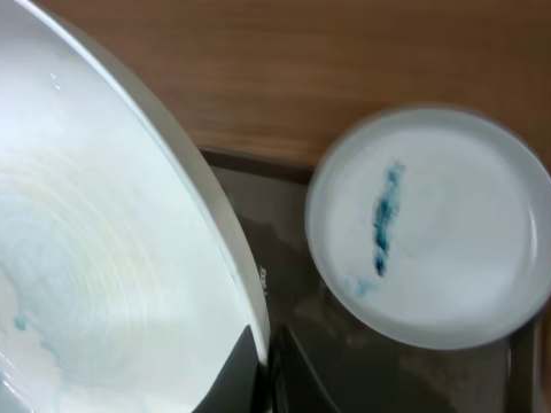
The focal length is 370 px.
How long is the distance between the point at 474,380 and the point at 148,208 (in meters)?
0.279

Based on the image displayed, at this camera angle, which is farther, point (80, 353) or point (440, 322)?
point (440, 322)

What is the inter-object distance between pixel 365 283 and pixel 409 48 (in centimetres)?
25.4

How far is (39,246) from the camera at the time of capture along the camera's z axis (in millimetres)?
123

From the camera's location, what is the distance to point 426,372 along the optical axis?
0.279 m

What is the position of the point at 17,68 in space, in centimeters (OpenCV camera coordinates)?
(-7.5, -4.0, 10.5)

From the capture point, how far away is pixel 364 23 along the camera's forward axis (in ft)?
1.342

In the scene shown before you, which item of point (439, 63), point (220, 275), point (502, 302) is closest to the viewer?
point (220, 275)

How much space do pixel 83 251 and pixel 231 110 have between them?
29.3 centimetres

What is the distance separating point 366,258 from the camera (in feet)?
1.002

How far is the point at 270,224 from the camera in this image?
0.334m

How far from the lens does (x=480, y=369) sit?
0.906ft

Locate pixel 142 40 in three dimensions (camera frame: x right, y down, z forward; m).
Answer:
(-0.158, -0.198, 0.438)

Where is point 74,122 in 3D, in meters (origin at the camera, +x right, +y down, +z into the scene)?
(-0.057, -0.024, 0.104)

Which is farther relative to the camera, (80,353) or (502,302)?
(502,302)

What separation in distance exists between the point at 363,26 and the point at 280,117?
0.470 ft

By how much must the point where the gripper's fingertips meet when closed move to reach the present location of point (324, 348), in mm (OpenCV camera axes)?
(40, 77, 198)

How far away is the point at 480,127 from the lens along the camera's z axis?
0.301 m

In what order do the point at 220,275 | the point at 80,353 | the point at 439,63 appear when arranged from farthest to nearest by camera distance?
the point at 439,63
the point at 80,353
the point at 220,275

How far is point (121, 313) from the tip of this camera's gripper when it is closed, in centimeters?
5.4

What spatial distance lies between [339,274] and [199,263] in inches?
8.64

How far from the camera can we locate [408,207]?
309 millimetres

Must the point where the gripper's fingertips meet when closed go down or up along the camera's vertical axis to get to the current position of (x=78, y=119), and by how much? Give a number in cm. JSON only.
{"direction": "up", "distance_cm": 5.9}

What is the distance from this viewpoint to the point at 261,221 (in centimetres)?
33.6

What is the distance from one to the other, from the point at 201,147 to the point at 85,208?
26.2cm

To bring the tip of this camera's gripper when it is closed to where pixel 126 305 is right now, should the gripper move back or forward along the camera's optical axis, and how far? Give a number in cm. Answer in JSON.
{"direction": "forward", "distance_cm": 2.3}

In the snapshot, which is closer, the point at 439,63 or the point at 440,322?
the point at 440,322
